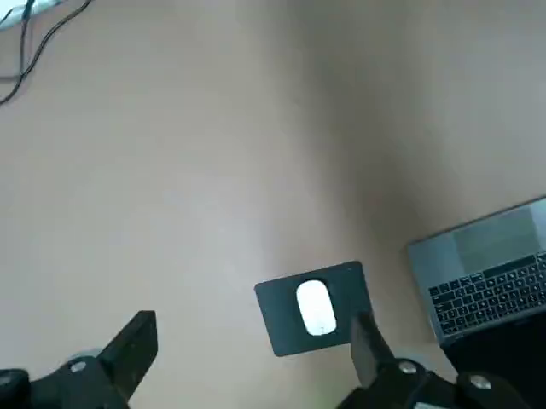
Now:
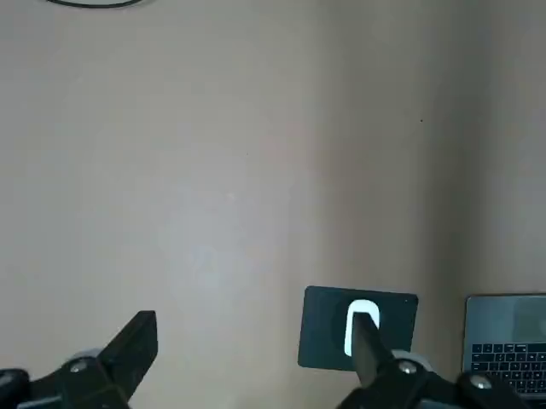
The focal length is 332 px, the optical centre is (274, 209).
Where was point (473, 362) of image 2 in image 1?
[436, 305]
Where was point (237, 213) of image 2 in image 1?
[170, 241]
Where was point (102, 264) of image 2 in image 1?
[80, 321]
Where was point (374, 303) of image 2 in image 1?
[319, 281]
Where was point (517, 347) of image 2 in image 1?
[472, 278]
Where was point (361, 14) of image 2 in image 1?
[204, 26]
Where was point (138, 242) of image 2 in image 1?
[100, 293]
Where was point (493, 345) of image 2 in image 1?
[448, 283]
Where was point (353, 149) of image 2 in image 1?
[246, 149]
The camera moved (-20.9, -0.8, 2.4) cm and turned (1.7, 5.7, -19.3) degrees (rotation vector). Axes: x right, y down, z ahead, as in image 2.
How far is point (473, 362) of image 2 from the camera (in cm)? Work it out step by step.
Match in image 1: (436, 305)
Lens distortion: small
With the camera's turn undone = (436, 305) rotated by (-1.7, -5.7, 19.3) degrees = (358, 354)
Parallax in x = 358 − 473 = -115 px
Pixels from centre = 358 − 274 = 84 px
Depth = (focal length × move right − pixels from centre × move ahead) ÷ parallax = (332 × (-20.9) − 84 × 2.4) ÷ (-115) = (-6938.8 − 201.6) ÷ (-115) = -7140.4 ÷ (-115) = 62.1 cm
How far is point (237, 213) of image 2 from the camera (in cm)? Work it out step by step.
Match in image 1: (170, 241)
Lens distortion: small
With the camera's turn undone = (170, 241) rotated by (-1.7, -5.7, 19.3) degrees = (126, 209)
Parallax in x = 126 − 237 = -111 px
Pixels from centre = 126 − 274 = -148 px
Depth = (focal length × move right − pixels from centre × move ahead) ÷ parallax = (332 × (-20.9) − (-148) × 2.4) ÷ (-111) = (-6938.8 − (-355.2)) ÷ (-111) = -6583.6 ÷ (-111) = 59.3 cm
